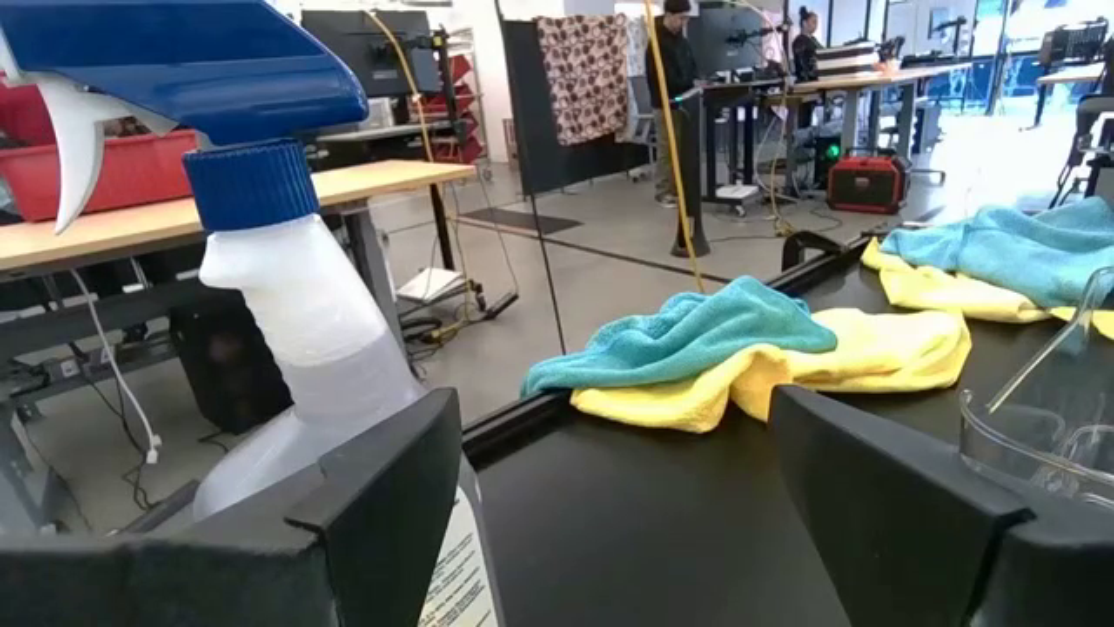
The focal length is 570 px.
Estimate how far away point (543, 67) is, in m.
5.262
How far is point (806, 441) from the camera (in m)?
0.093
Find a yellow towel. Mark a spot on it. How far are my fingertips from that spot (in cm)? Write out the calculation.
Where the fingertips would meet: at (614, 417), depth ≈ 11.0 cm
Yellow towel: at (899, 354), depth ≈ 44.1 cm
Forward = object depth - fingertip depth = 44.1 - 11.0 = 33.1 cm
Right of the fingertips ≈ 25.5 cm
Down from the fingertips ≈ 0.9 cm
Total distance = √(forward² + right² + down²) = √(33.1² + 25.5² + 0.9²) = 41.8 cm
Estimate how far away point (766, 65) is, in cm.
394.0
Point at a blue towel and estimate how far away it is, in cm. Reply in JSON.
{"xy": [648, 349], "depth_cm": 45.5}
